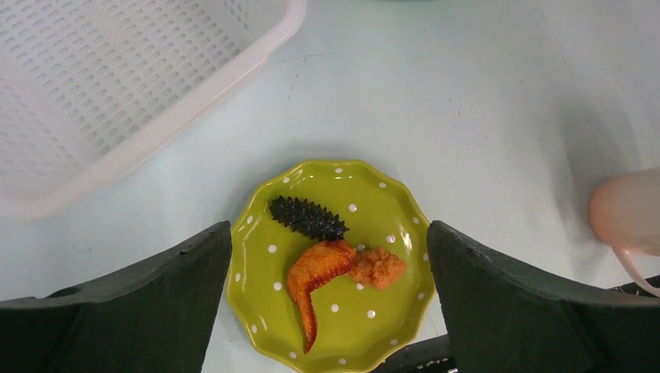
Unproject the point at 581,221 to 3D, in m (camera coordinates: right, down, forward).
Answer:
(0.270, 0.037, 0.361)

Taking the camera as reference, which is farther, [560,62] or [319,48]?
[560,62]

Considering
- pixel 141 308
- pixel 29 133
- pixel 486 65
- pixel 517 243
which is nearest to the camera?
pixel 141 308

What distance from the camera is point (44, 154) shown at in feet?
0.92

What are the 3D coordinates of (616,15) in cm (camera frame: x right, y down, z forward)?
(34.5, -20.9, 40.5)

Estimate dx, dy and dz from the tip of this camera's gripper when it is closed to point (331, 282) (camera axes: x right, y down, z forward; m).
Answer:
(0.001, 0.071, 0.165)

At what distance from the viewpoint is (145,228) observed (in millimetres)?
312

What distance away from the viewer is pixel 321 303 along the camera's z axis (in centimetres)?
31.0

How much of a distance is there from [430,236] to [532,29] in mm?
374

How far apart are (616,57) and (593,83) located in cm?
4.8

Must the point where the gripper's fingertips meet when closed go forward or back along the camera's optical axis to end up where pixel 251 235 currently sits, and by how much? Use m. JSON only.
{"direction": "forward", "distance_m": 0.160}

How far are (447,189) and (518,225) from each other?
0.09 m

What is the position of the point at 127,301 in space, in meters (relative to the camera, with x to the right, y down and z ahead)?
(-0.046, 0.026, 0.074)

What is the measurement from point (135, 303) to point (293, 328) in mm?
248

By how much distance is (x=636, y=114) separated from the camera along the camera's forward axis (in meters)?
0.39

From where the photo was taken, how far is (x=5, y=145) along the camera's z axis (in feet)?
0.81

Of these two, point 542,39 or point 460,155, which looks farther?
point 542,39

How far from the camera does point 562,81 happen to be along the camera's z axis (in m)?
0.38

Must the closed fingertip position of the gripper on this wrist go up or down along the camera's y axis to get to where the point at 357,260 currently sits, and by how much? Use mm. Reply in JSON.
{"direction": "down", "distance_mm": 47}

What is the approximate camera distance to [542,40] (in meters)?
0.39

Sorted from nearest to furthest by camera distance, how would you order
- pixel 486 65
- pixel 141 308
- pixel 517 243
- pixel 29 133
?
pixel 141 308 → pixel 29 133 → pixel 517 243 → pixel 486 65

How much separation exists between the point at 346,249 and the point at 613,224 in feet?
0.90

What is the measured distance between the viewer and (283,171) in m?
0.33

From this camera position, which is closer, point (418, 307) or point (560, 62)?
point (418, 307)

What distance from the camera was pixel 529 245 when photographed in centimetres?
35.0

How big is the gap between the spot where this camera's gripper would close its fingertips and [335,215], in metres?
0.17

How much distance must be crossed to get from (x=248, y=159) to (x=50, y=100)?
0.19 meters
